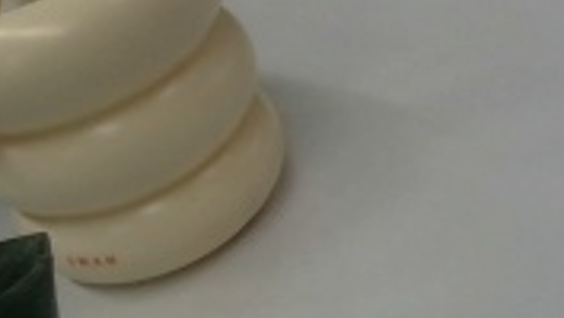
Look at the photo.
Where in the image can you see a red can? Not in frame
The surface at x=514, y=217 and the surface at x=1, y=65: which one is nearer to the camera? The surface at x=1, y=65
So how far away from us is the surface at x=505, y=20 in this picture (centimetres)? 30.8 centimeters
